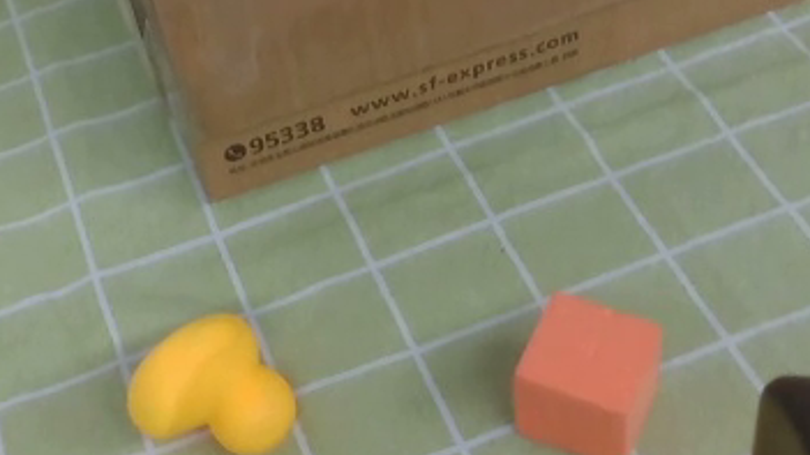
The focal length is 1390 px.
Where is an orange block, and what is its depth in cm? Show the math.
Pixel: (589, 366)
Edge pixels: (562, 449), (608, 311)
Apparent span = √((608 - 562)² + (449 - 311)²) = 145 px
True span ≈ 4.7 cm
Depth = focal length × true span / apparent span = 1390 × 4.7 / 145 = 45.1 cm
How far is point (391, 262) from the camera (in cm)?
52.1
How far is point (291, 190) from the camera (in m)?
0.551
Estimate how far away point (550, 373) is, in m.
0.442
